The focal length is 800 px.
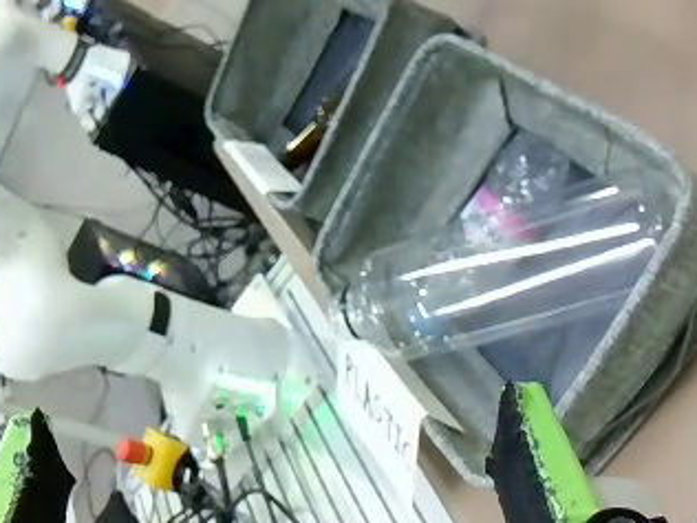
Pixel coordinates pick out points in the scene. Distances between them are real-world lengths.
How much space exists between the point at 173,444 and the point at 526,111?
0.713 meters

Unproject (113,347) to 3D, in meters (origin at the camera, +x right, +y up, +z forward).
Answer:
(-0.271, -0.102, 0.904)

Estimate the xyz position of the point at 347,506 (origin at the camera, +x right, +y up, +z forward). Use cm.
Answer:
(0.3, -26.6, 85.0)

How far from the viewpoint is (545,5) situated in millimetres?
668

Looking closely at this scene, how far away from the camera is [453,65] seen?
2.005 ft

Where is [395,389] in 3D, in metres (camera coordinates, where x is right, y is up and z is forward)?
(0.033, -0.087, 0.545)

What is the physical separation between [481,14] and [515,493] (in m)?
0.670

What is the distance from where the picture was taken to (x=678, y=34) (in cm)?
55.0

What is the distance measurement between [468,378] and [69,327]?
472 millimetres

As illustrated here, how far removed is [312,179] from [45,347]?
36.9 cm

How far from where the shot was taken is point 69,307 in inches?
33.22

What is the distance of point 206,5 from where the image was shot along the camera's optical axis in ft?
7.912

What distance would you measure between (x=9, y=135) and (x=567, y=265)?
4.843 m

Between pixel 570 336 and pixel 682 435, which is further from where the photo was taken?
pixel 570 336

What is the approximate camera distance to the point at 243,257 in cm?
267.2

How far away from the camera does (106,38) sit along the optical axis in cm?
198.4

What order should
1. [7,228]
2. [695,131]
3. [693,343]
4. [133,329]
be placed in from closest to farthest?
[693,343], [695,131], [7,228], [133,329]

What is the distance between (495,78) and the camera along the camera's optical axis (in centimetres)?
61.8

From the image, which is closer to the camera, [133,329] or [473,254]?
[473,254]

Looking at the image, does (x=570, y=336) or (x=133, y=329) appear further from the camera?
(x=133, y=329)

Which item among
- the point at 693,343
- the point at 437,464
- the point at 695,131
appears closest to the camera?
the point at 693,343

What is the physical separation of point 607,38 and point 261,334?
0.583 metres

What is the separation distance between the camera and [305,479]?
91.0 centimetres
